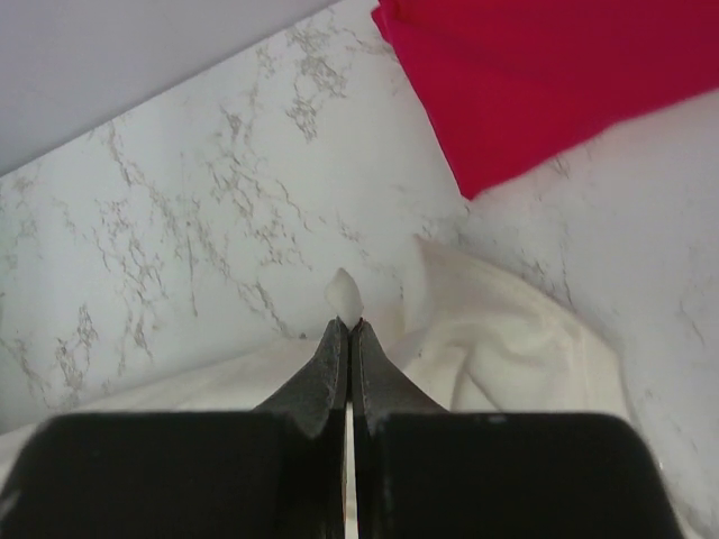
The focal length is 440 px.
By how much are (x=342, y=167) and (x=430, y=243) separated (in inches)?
4.29

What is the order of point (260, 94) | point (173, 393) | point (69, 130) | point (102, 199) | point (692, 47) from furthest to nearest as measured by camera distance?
point (69, 130)
point (102, 199)
point (260, 94)
point (173, 393)
point (692, 47)

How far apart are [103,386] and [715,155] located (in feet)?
1.817

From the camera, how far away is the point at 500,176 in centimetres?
31.9

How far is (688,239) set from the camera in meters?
0.280

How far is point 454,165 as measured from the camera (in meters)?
0.331

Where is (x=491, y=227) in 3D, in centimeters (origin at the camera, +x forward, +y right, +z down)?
(33.0, 10.1, -3.3)

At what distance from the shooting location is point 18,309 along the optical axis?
0.522 metres

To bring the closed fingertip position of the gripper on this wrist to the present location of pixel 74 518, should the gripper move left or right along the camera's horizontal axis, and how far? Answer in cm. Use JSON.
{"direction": "left", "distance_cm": 1.7}

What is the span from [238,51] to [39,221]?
32.7 centimetres

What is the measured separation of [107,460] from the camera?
32 mm

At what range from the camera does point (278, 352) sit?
0.376 metres

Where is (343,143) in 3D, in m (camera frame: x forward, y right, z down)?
(0.395, -0.013, -0.115)

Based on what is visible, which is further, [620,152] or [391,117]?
[391,117]

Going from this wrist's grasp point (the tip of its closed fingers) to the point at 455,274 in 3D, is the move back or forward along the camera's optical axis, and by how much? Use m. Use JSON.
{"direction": "forward", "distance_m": 0.183}

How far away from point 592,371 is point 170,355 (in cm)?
36.1

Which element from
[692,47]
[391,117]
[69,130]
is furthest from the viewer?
[69,130]

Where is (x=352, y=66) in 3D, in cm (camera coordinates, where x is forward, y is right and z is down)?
(40.8, -0.5, -19.0)

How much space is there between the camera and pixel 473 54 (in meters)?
0.328

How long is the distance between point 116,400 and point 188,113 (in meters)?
0.309

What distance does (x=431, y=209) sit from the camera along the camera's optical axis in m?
0.350

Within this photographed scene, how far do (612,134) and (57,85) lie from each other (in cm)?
53.8

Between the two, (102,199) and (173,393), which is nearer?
(173,393)

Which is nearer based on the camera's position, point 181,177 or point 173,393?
point 173,393

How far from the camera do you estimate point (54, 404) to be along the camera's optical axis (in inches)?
18.38

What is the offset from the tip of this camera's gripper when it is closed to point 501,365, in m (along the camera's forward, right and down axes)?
(0.158, 0.103, 0.046)

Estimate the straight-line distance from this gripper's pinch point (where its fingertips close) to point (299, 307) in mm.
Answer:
234
